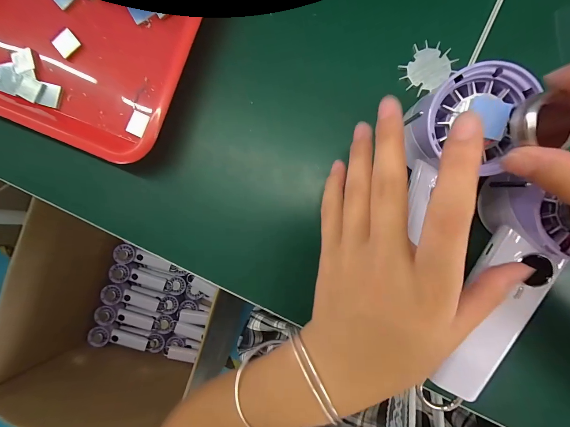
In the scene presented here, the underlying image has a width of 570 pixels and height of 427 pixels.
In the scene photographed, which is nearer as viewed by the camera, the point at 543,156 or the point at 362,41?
the point at 543,156

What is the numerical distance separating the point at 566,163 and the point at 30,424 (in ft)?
3.045

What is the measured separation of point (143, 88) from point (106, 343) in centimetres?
77.4

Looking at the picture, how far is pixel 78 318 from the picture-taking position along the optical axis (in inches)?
29.22

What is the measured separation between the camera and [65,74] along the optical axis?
23.8 cm

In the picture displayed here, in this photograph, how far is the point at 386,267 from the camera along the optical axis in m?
0.135

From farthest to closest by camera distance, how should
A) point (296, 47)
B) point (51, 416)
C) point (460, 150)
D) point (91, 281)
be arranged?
1. point (91, 281)
2. point (51, 416)
3. point (296, 47)
4. point (460, 150)

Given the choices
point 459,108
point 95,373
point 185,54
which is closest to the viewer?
point 459,108

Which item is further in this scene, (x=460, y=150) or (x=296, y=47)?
(x=296, y=47)

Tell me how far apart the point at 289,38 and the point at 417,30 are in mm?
253

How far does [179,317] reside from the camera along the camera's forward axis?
2.663 feet

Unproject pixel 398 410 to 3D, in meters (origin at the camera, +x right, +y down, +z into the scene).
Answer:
(0.124, 0.215, 0.287)

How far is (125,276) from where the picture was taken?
0.771m

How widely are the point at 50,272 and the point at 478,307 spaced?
80.1 centimetres

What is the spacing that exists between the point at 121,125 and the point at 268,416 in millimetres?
264

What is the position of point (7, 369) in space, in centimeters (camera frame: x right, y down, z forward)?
(-56.9, 31.9, 53.9)

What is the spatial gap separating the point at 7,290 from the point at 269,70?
2.115 ft

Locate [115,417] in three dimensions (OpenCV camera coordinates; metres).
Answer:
(-0.467, 0.563, 0.724)

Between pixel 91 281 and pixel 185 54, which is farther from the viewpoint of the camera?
pixel 91 281

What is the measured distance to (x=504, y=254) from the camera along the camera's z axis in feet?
0.574

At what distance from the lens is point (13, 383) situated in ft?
1.701

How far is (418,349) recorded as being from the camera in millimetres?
126

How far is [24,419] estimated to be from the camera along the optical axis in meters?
0.549
